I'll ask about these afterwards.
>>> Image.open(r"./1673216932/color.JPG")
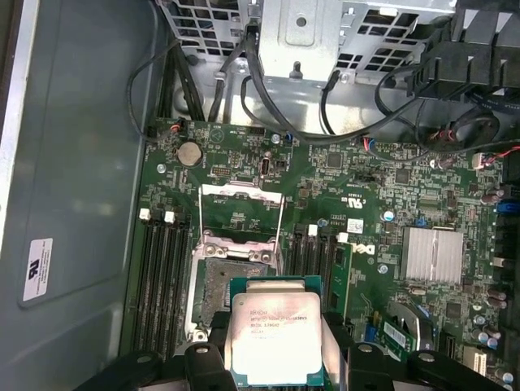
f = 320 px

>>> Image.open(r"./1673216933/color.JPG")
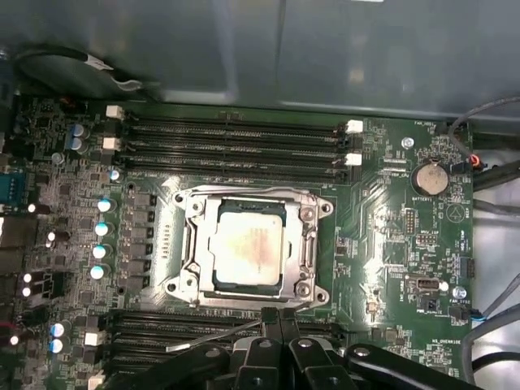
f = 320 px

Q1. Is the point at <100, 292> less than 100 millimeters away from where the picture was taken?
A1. no

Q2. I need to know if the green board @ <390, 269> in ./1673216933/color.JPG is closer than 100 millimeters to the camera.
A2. no

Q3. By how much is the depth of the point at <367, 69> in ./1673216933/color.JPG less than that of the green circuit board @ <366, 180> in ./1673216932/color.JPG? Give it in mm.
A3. 111 millimeters

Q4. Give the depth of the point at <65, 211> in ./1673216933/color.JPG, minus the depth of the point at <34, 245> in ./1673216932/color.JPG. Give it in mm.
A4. 49 millimeters

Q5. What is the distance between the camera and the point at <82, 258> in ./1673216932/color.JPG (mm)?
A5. 203 millimeters

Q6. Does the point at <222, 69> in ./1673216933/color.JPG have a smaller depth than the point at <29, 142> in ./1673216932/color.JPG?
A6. no

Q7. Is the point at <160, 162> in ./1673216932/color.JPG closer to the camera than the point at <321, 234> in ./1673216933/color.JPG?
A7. no

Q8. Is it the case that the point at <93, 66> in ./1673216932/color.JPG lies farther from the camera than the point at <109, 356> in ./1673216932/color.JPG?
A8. no

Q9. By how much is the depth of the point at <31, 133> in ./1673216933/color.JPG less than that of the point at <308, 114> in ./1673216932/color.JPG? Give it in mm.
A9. 79 millimeters

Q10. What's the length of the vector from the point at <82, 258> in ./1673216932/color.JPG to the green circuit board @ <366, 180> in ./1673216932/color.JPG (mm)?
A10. 219 millimeters

